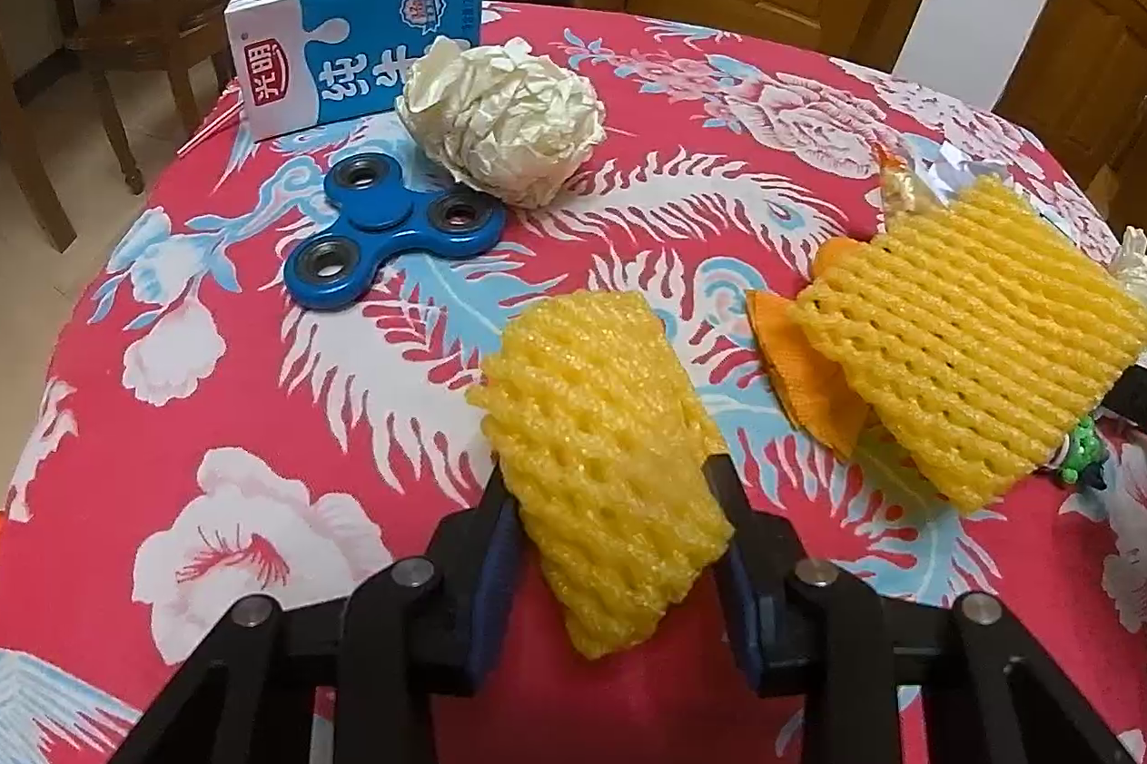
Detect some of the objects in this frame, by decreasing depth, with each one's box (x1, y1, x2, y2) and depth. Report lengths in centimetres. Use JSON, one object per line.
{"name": "blue fidget spinner", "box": [284, 153, 506, 310], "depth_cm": 16.1}
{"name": "crumpled paper ball", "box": [396, 36, 605, 208], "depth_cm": 15.3}
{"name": "orange cloth piece", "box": [747, 291, 872, 459], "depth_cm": 14.8}
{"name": "small green toy", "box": [1043, 416, 1109, 491], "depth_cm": 14.0}

